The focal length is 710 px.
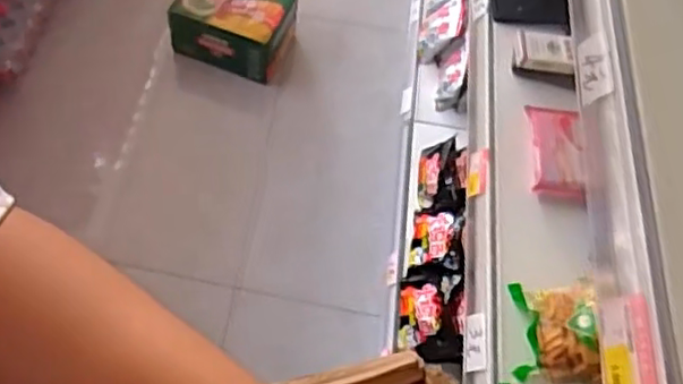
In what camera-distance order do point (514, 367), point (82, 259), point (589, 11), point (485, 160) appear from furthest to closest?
point (485, 160) > point (514, 367) > point (589, 11) > point (82, 259)

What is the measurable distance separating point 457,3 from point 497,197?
772 mm

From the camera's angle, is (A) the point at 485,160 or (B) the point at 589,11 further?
(A) the point at 485,160

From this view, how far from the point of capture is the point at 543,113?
3.460 feet

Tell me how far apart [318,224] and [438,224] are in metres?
0.31

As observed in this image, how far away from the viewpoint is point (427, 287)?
1406 mm

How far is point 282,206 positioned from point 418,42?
51.2 centimetres

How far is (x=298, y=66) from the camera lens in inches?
74.75

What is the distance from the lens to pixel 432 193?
1.52m

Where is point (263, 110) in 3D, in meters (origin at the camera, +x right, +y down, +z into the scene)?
(-0.212, -0.223, 1.871)

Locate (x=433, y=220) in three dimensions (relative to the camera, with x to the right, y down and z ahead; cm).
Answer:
(17.7, 4.8, 147.5)

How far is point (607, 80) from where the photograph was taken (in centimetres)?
63.2

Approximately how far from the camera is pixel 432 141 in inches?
62.38

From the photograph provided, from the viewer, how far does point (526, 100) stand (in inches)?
42.31

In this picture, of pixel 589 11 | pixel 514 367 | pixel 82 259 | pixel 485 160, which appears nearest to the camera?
pixel 82 259

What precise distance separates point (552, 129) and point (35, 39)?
4.198 ft

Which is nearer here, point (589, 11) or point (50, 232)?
point (50, 232)

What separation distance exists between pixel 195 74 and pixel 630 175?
55.72 inches

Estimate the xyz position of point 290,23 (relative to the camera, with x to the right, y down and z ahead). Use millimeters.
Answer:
(-128, -423, 1720)

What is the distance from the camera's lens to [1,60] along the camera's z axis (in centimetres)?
158.7

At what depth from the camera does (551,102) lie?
41.67 inches

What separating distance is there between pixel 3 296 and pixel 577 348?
0.67 metres
